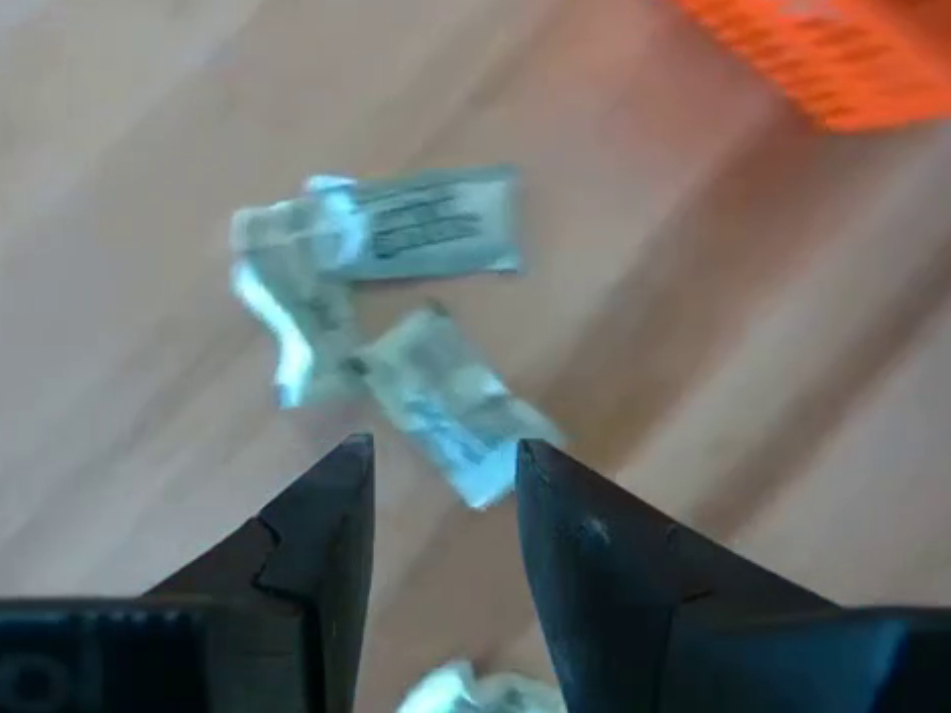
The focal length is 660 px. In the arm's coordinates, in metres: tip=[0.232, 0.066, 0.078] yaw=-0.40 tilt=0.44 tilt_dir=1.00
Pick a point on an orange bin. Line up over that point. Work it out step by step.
Orange bin: at (885, 57)
Spot straight below the gripper: (405, 448)
Offset right in the image ≈ 0.115 m
Offset up in the image ≈ 0.098 m
Image right, in the arm's axes = (cos(yaw), sin(yaw)) = (cos(-0.40), sin(-0.40)) = (0.921, -0.389)
Image up, in the arm's axes = (-sin(yaw), cos(yaw)) = (0.389, 0.921)
Move = offset right × image right + offset up × image up = 0.115 × (0.921, -0.389) + 0.098 × (0.389, 0.921) = (0.144, 0.046) m
Goal = tip + move = (0.232, 0.066) + (0.144, 0.046) = (0.376, 0.112) m
Length of the move = √(0.144² + 0.046²) = 0.151 m
Lined up already (within 0.02 m)? 0.151 ≥ 0.02, so no
